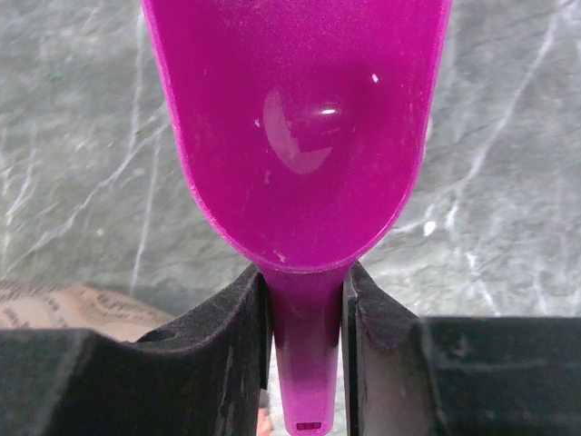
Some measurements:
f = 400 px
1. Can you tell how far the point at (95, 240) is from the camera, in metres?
0.308
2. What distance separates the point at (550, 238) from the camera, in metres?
0.256
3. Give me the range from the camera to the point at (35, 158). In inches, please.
12.4
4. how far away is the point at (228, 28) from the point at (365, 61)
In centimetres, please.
2.9
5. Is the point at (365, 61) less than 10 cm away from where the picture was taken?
yes
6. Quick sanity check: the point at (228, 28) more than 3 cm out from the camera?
yes
